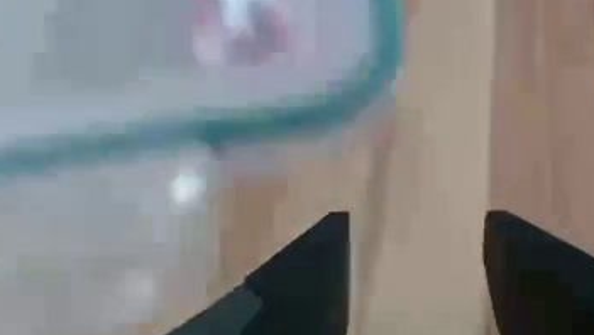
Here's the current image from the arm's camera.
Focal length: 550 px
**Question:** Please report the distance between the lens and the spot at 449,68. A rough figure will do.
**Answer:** about 0.24 metres

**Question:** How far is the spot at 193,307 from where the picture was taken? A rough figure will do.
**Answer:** about 0.20 metres

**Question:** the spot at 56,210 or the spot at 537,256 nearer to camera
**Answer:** the spot at 537,256

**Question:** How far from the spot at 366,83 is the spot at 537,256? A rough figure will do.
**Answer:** about 0.17 metres

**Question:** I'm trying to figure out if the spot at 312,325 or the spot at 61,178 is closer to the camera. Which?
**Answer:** the spot at 312,325

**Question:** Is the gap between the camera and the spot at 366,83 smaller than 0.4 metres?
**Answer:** yes

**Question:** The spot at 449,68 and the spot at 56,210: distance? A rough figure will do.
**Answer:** about 0.17 metres

